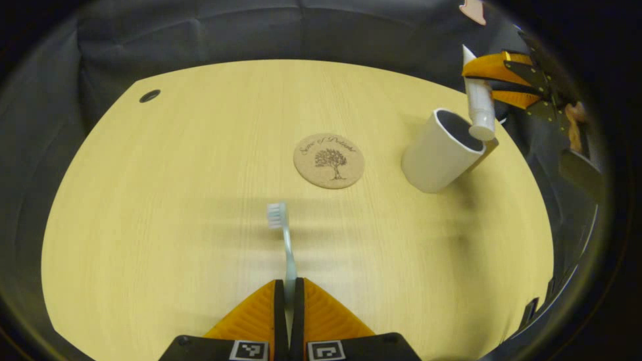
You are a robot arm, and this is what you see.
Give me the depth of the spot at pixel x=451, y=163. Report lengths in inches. 7.9
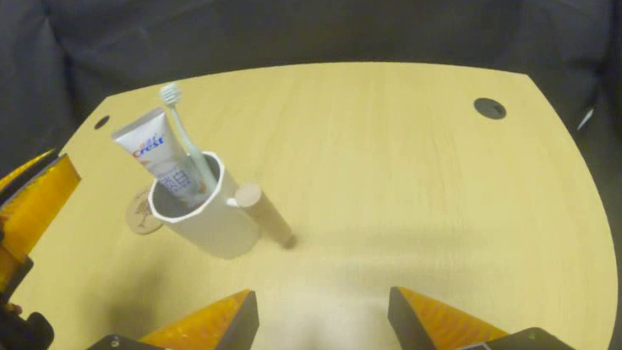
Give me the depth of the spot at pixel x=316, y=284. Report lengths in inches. 9.3
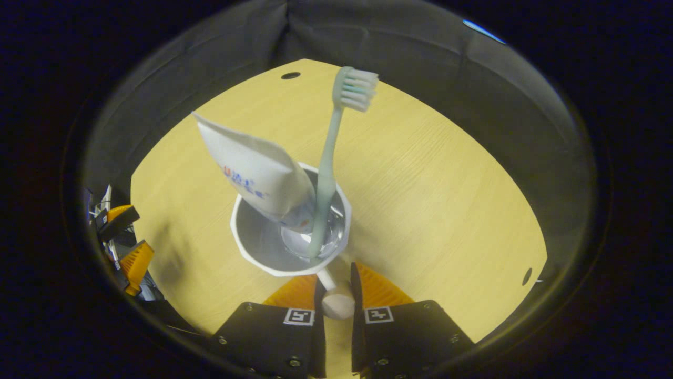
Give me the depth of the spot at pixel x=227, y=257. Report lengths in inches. 7.4
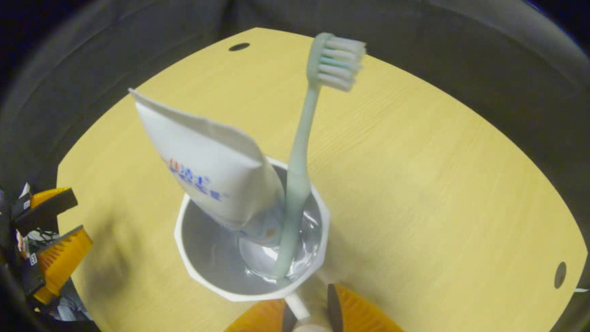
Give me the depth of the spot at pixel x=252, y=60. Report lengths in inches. 16.5
